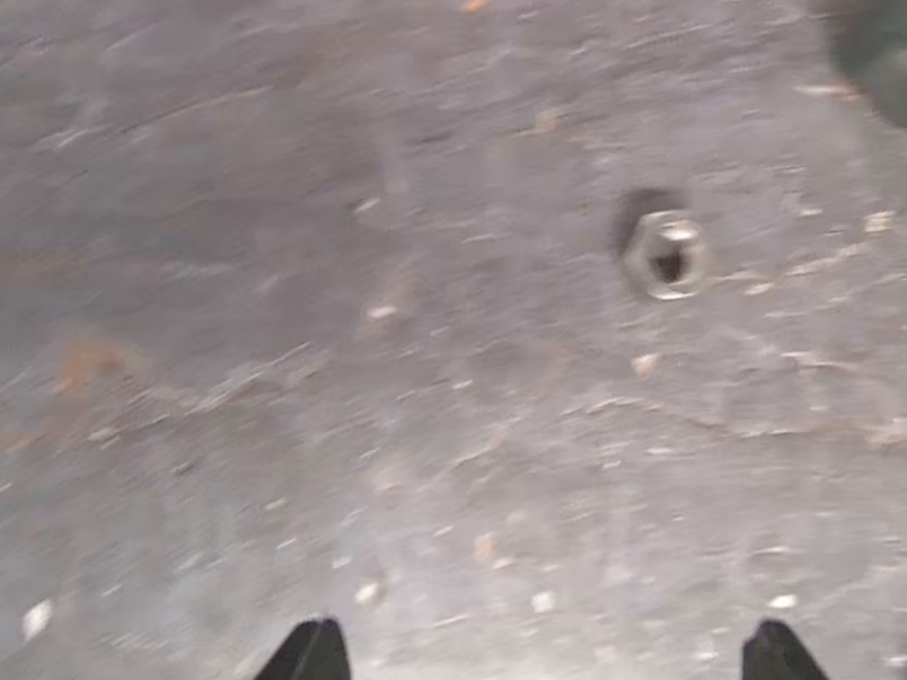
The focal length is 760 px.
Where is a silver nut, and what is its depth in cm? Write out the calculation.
Position in the image: (668, 257)
Edges: (622, 254), (706, 254)
Apparent size = 706 − 622 = 84 px
Actual size ≈ 2.4 cm
Distance from the camera = focal length × actual size ÷ apparent size = 760 × 2.4 ÷ 84 = 21.7 cm
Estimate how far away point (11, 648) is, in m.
0.183
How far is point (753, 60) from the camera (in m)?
0.240
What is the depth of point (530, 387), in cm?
21.4
